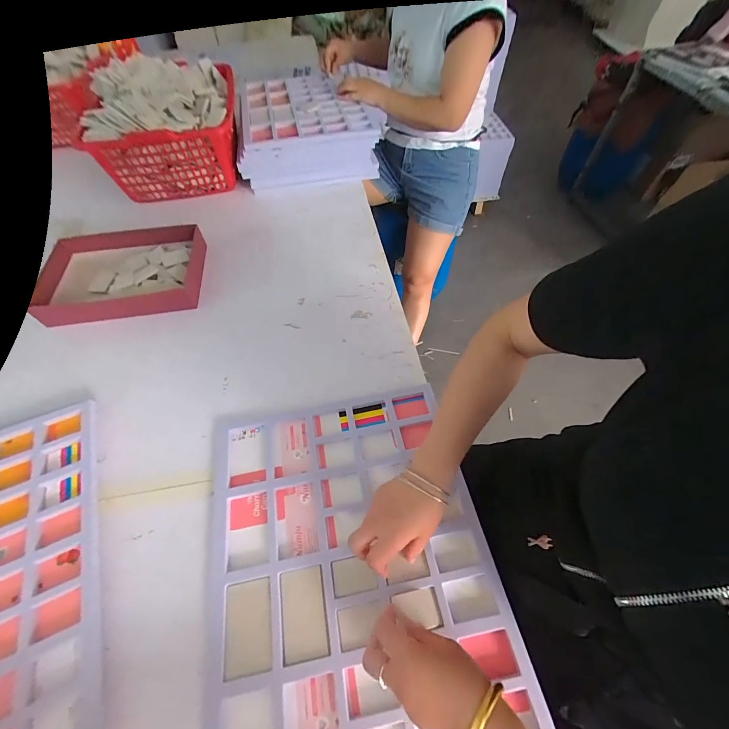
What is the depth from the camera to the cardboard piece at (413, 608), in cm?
38.7
